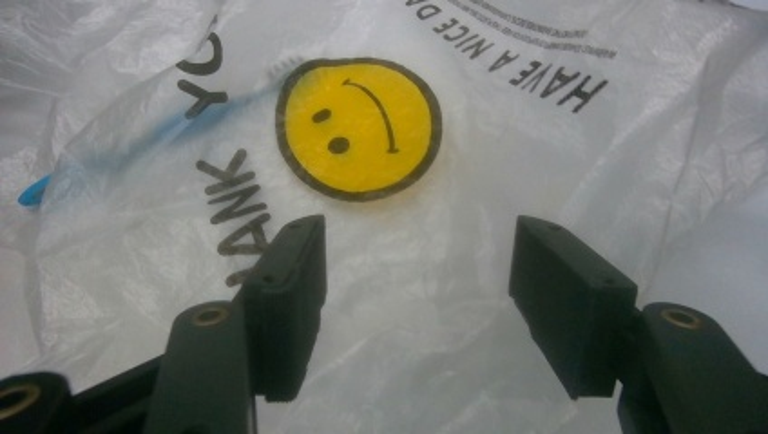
### What distance separates the toothbrush from the camera?
22.7 cm

### What would you say the width of the smiley is?
9.7 cm

